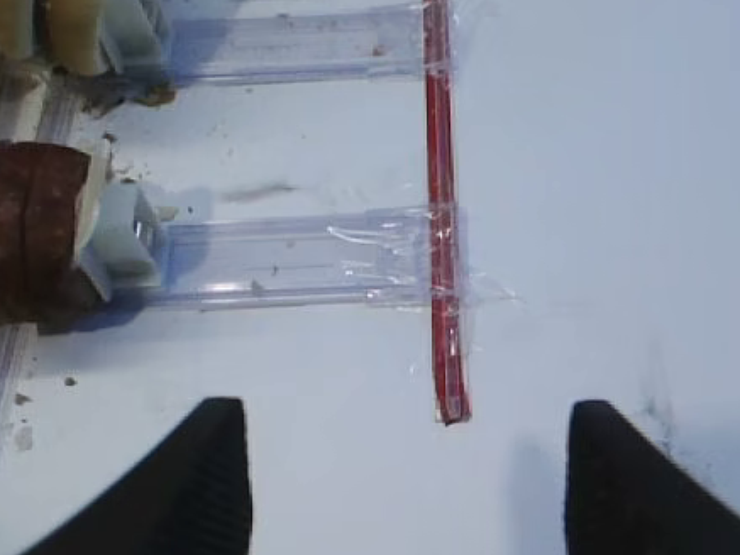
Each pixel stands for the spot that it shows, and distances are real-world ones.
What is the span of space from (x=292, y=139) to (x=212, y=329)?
0.090 meters

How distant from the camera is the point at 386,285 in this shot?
31.7 cm

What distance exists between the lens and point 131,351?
1.034 ft

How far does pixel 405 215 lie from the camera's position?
330 millimetres

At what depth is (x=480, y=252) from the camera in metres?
0.320

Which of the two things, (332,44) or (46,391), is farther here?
(332,44)

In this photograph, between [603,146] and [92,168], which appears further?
[603,146]

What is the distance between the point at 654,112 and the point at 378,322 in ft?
0.487

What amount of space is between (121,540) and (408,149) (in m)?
0.276

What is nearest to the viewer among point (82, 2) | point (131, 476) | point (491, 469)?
point (131, 476)

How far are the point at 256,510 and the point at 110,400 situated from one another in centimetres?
6.9

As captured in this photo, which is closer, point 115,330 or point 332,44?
point 115,330

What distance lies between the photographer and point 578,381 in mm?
293

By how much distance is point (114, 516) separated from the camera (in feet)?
0.287

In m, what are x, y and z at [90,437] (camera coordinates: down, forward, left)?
(0.056, 0.301, 0.098)

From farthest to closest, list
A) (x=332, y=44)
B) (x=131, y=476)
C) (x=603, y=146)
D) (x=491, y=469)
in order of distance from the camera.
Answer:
(x=332, y=44)
(x=603, y=146)
(x=491, y=469)
(x=131, y=476)

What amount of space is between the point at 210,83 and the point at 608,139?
176 mm

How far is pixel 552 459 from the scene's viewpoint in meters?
0.282

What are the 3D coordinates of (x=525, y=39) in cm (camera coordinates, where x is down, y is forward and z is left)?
(-10.7, 36.5, -7.0)

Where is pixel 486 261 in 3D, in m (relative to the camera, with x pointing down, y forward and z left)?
(-0.006, 0.318, -0.045)

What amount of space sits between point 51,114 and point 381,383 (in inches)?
7.64

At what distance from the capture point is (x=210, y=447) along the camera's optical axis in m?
0.102

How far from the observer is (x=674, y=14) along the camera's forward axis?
0.363 meters
